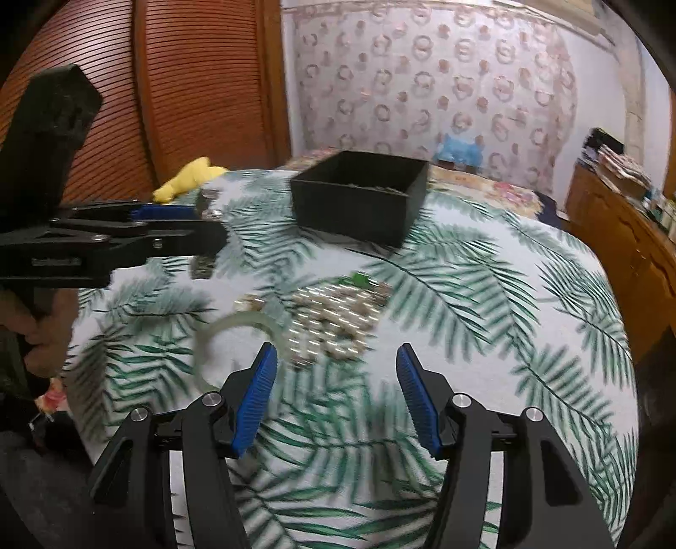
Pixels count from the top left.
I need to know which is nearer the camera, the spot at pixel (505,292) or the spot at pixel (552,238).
the spot at pixel (505,292)

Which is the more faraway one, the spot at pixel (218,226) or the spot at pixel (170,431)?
the spot at pixel (218,226)

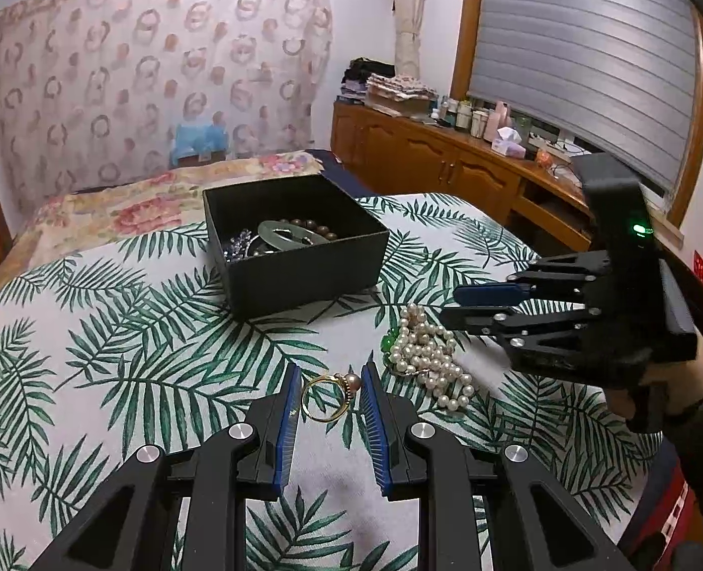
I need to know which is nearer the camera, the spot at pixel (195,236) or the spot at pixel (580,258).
the spot at pixel (580,258)

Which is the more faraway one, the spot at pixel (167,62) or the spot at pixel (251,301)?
the spot at pixel (167,62)

